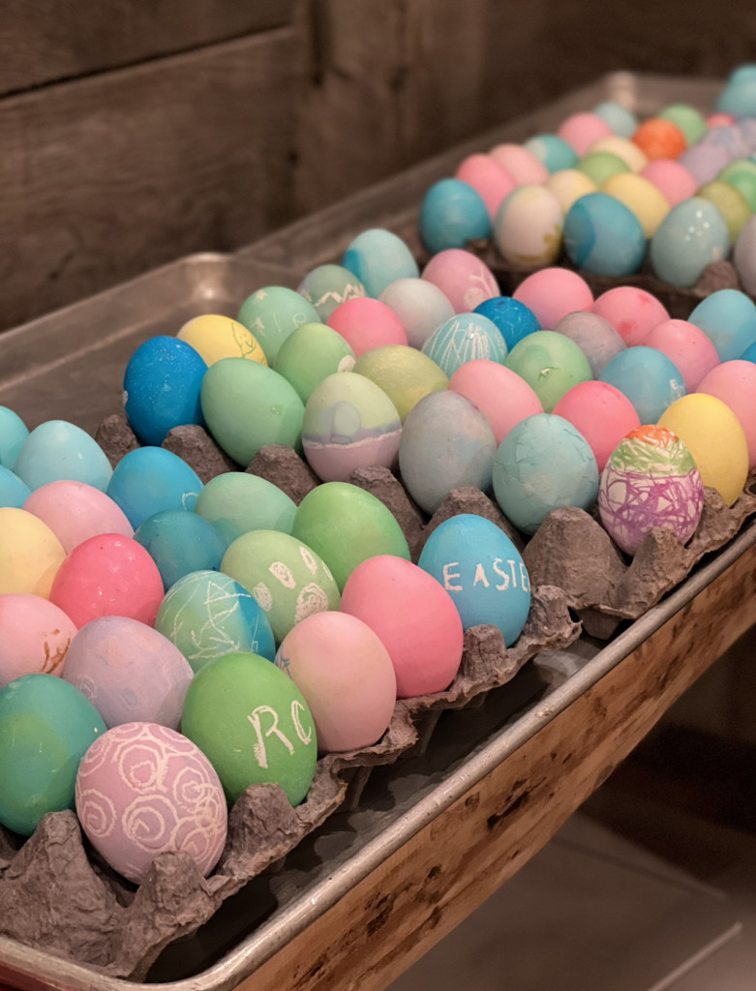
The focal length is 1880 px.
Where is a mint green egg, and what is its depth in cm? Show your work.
Location: (251, 725)
Edges: (205, 665), (306, 794)
Size in pixels = √((306 - 205)² + (794 - 665)²) = 164 px
Real size ≈ 5.4 cm
Depth = focal length · real size / size in pixels = 1880 · 5.4 / 164 = 61.9 cm
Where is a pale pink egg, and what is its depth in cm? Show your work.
Location: (341, 678)
Edges: (313, 614), (369, 744)
Size in pixels = √((369 - 313)² + (744 - 614)²) = 142 px
Real size ≈ 4.9 cm
Depth = focal length · real size / size in pixels = 1880 · 4.9 / 142 = 64.9 cm
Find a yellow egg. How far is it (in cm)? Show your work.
Location: (711, 441)
Edges: (683, 396), (740, 493)
Size in pixels = √((740 - 683)² + (493 - 396)²) = 113 px
Real size ≈ 4.8 cm
Depth = focal length · real size / size in pixels = 1880 · 4.8 / 113 = 79.9 cm
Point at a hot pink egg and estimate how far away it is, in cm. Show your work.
Location: (408, 621)
Edges: (368, 558), (448, 686)
Size in pixels = √((448 - 368)² + (686 - 558)²) = 151 px
Real size ≈ 5.4 cm
Depth = focal length · real size / size in pixels = 1880 · 5.4 / 151 = 67.2 cm
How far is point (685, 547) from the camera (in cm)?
77.5
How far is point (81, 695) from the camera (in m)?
0.62
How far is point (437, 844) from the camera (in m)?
0.66
